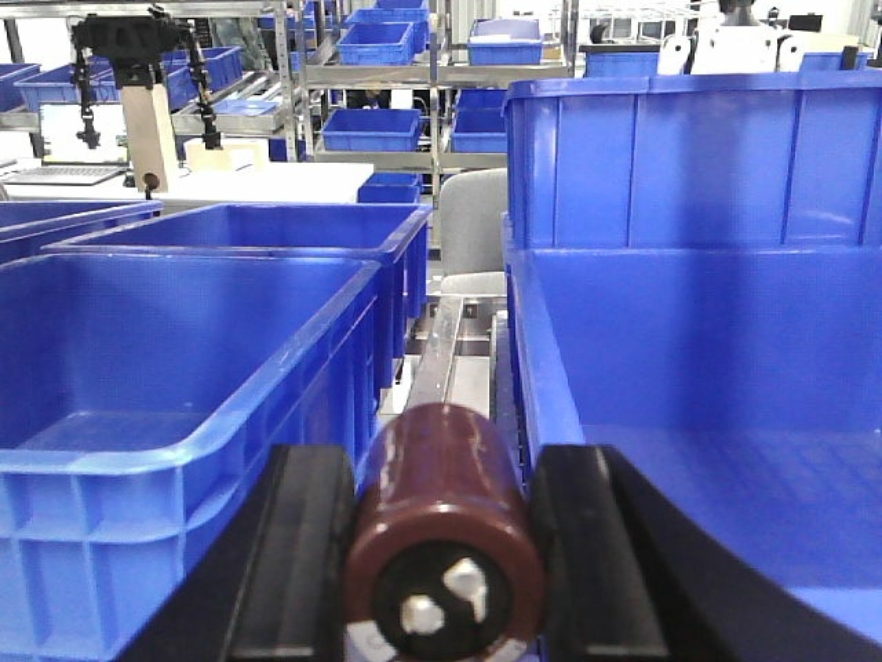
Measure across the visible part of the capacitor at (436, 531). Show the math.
Physical size ≈ 2.5 cm
Edges: (354, 531), (529, 531)
Apparent size = 529 − 354 = 175 px
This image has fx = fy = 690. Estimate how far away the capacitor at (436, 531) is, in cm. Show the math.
Distance = focal length × physical size ÷ apparent size = 690 × 2.5 ÷ 175 = 9.9 cm
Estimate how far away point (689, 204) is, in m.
0.580
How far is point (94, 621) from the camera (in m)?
0.246
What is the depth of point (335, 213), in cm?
103.5
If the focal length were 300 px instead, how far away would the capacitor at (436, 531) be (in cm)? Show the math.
Distance = focal length × physical size ÷ apparent size = 300 × 2.5 ÷ 175 = 4.3 cm
